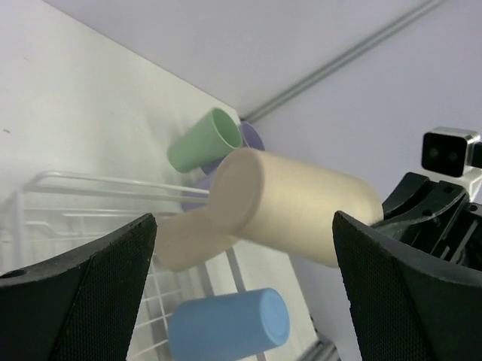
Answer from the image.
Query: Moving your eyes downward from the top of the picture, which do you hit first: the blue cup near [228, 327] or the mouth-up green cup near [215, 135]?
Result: The mouth-up green cup.
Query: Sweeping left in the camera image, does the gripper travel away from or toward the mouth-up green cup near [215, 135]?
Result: Toward.
